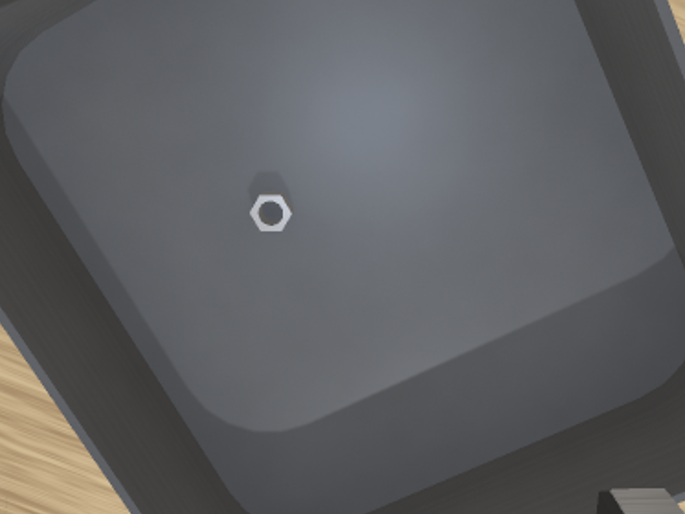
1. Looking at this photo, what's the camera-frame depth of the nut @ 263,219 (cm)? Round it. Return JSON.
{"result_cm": 20}
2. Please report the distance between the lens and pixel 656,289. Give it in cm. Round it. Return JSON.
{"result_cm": 21}
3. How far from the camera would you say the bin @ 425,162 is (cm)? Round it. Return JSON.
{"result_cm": 20}
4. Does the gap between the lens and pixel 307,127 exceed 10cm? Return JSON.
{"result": true}
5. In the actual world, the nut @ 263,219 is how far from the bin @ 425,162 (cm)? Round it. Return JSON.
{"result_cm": 6}
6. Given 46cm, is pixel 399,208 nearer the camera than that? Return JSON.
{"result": true}
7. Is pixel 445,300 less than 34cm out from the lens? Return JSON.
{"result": true}
